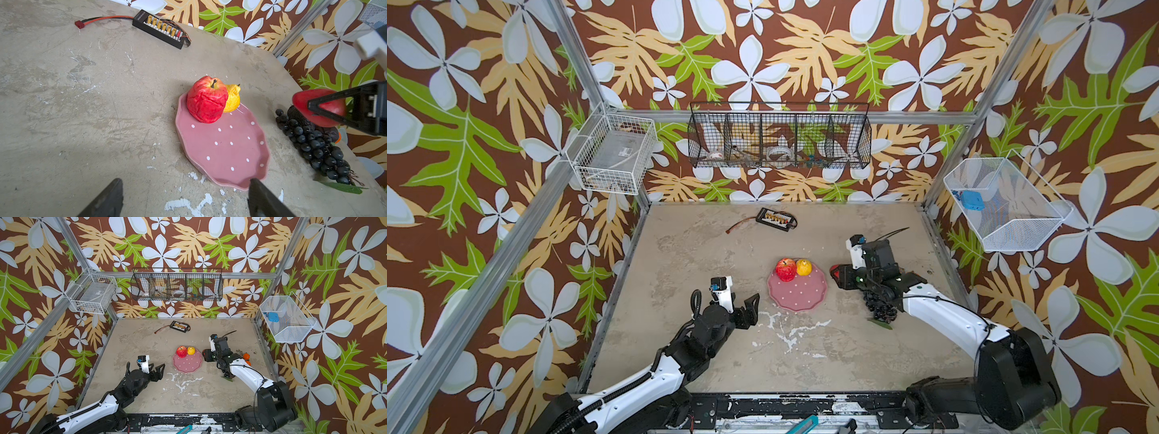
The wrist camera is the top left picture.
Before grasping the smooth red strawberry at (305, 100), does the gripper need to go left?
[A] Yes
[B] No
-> [B]
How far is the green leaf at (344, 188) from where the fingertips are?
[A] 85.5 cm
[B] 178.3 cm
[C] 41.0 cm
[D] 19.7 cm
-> [C]
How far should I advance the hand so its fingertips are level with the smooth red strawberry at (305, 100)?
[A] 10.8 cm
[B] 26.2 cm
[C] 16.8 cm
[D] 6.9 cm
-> [C]
